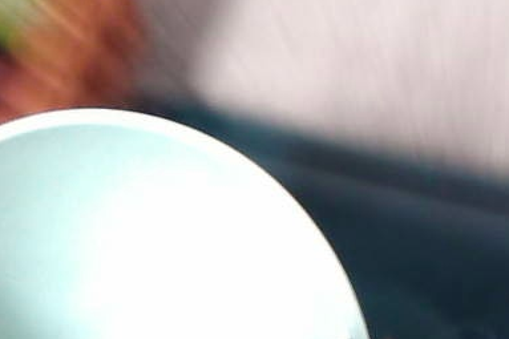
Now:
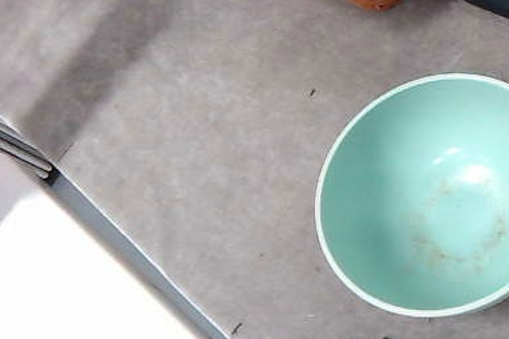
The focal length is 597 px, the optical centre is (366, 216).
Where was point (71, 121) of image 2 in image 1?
out of view
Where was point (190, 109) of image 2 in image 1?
out of view
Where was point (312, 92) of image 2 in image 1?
out of view
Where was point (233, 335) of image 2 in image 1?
out of view
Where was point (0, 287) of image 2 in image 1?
out of view
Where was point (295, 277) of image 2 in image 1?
out of view
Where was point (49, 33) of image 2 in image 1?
out of view
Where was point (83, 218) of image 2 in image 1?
out of view
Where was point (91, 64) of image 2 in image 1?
out of view
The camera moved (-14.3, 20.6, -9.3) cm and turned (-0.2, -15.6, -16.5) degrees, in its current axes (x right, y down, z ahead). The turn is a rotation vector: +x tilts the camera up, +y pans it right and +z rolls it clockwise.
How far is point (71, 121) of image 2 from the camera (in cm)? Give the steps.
In image 1: out of view, so can't triangulate
Depth by eye ~ 47.5 cm
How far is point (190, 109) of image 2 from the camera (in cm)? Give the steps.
In image 1: out of view, so can't triangulate
Depth by eye ~ 43.0 cm
